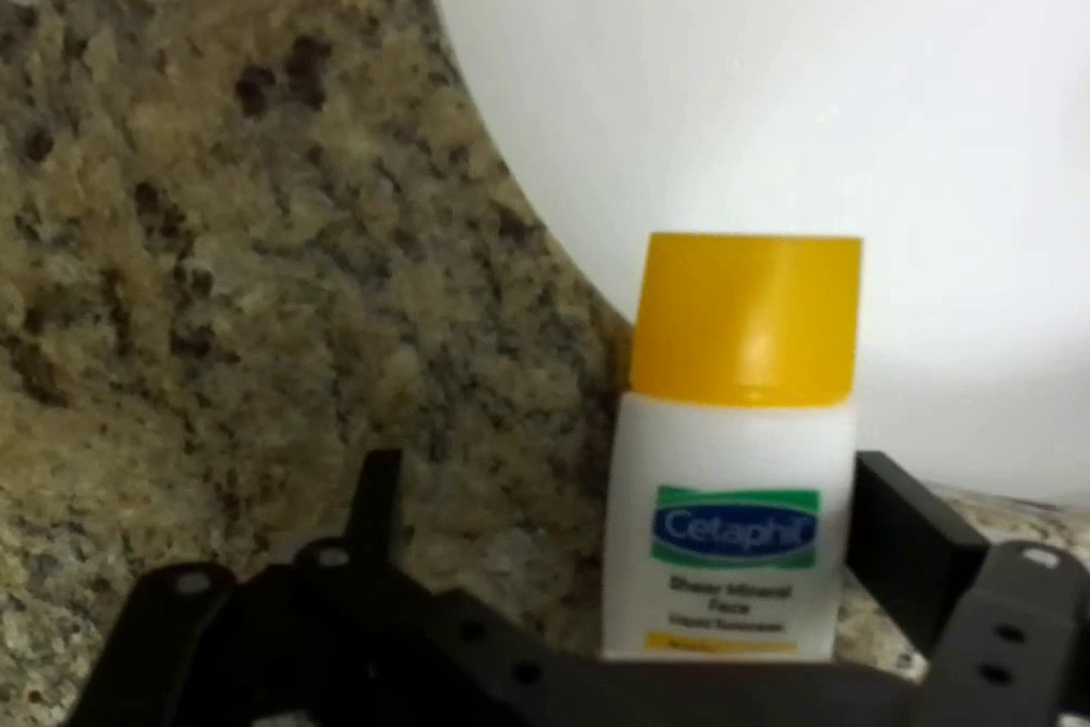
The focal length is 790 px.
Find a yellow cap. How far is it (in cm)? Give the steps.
Location: (751, 296)
Edge pixels: (638, 317), (856, 323)
Apparent size = sqrt((856 - 638)^2 + (323 - 317)^2) = 218 px
Actual size: about 3.6 cm
Depth = focal length * actual size / apparent size = 790 * 3.6 / 218 = 13.0 cm
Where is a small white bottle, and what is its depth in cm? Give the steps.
Location: (731, 463)
Edge pixels: (614, 445), (854, 452)
Apparent size = sqrt((854 - 614)^2 + (452 - 445)^2) = 240 px
Actual size: about 4.1 cm
Depth = focal length * actual size / apparent size = 790 * 4.1 / 240 = 13.5 cm
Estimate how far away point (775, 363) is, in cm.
13.3
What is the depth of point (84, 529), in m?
0.18
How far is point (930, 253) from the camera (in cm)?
15.2
